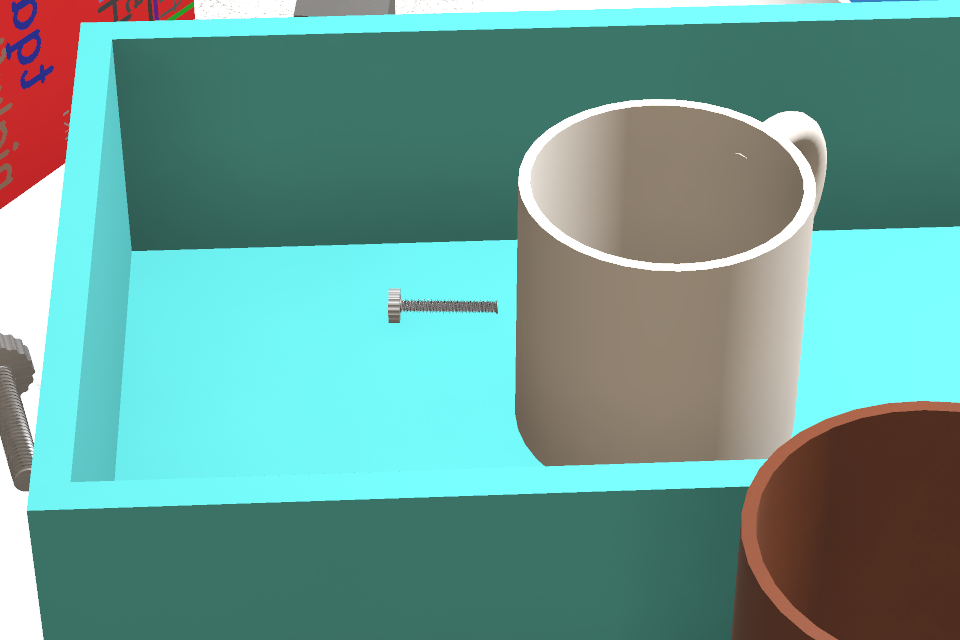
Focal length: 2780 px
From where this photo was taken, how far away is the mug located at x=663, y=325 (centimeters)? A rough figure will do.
68 cm.

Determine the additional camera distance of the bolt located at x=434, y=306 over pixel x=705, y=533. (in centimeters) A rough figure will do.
15 cm.

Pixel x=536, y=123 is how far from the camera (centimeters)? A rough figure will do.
78 cm.

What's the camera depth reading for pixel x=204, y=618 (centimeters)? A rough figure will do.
63 cm.

